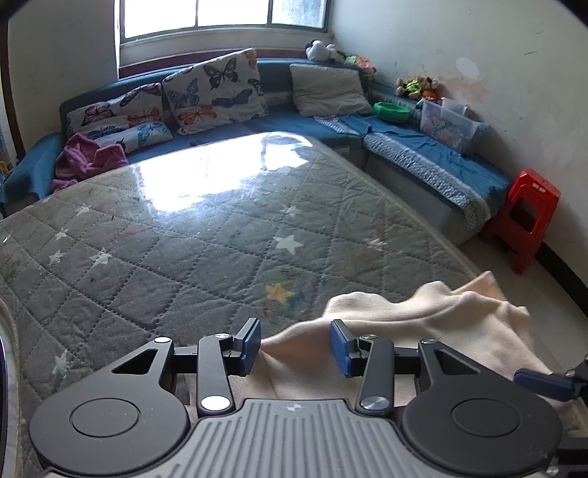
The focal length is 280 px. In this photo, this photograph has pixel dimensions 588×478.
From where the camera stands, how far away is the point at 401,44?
1.595m

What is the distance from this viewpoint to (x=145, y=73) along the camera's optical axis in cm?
127.3

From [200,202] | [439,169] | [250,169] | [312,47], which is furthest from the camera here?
[312,47]

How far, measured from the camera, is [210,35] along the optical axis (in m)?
1.668

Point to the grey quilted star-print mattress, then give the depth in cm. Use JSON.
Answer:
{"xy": [184, 239], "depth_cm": 25.5}

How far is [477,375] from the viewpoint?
6.1 centimetres

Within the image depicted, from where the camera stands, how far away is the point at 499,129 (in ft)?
4.170

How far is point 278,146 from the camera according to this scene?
425 millimetres

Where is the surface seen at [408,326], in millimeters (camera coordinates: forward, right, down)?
(171, 77, 46)

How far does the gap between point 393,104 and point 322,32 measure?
1.361m

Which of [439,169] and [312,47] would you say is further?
[312,47]

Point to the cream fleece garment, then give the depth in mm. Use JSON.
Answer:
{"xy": [423, 324], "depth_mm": 174}

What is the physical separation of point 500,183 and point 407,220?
1401mm

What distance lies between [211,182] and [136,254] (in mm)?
146

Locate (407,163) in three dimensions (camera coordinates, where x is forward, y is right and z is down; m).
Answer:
(1.268, 0.576, -0.493)

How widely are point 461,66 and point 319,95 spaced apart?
3.593ft

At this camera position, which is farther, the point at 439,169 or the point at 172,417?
the point at 439,169

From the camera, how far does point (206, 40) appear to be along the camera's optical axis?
1.678m

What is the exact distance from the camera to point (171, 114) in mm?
1330
